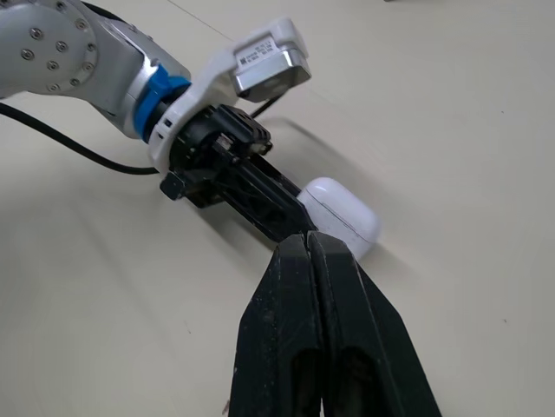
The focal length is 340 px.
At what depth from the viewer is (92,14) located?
0.647 feet

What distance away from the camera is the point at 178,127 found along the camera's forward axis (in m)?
0.20

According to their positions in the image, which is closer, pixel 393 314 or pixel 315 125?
pixel 393 314

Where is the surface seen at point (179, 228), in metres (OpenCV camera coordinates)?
(-0.071, 0.012, 0.240)

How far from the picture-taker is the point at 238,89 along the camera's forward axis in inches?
7.57

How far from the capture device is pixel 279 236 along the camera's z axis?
20.5cm

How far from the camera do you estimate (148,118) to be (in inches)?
8.47

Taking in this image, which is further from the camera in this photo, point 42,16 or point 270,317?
point 42,16

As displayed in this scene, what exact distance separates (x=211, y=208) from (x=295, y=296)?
0.631 ft

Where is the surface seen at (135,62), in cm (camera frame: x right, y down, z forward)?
(-9.1, -9.4, 21.2)

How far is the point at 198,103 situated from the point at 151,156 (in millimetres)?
46

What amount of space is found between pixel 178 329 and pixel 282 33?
17.5cm

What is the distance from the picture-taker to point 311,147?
0.29 meters

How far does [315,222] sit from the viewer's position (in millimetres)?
211

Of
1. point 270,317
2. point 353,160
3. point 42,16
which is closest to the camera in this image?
point 270,317

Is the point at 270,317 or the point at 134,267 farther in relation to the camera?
the point at 134,267

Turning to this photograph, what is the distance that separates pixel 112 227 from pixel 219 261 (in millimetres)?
85

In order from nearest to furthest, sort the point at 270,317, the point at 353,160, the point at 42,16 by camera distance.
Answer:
1. the point at 270,317
2. the point at 42,16
3. the point at 353,160

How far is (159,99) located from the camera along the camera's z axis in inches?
8.30

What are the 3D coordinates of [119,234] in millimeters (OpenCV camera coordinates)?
(-112, 17, 237)

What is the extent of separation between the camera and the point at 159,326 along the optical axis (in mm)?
195

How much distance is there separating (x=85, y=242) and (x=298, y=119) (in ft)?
0.66

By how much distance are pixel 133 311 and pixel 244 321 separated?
16.2 centimetres
